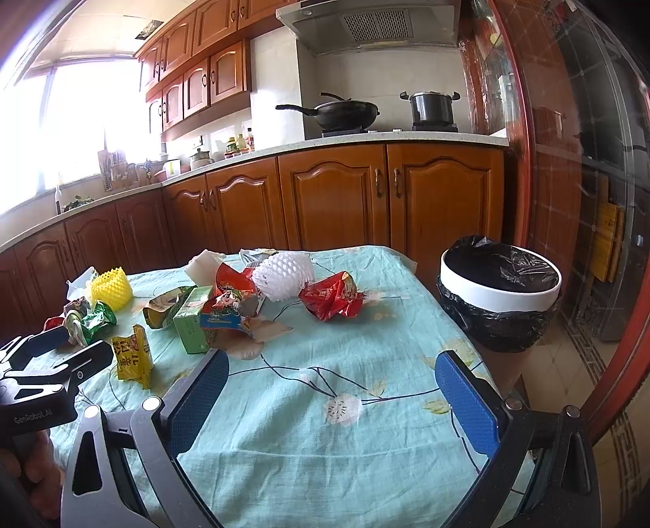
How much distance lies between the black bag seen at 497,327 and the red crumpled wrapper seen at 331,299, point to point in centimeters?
20.8 cm

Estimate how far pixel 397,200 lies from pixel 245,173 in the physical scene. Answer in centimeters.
68.2 cm

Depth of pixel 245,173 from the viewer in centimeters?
103.0 cm

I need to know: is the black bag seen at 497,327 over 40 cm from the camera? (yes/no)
No

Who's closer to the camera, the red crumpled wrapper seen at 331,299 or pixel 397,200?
The red crumpled wrapper seen at 331,299

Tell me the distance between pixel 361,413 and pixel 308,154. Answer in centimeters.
95.4 cm

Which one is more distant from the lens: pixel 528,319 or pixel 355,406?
Pixel 528,319

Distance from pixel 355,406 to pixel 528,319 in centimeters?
23.0 cm

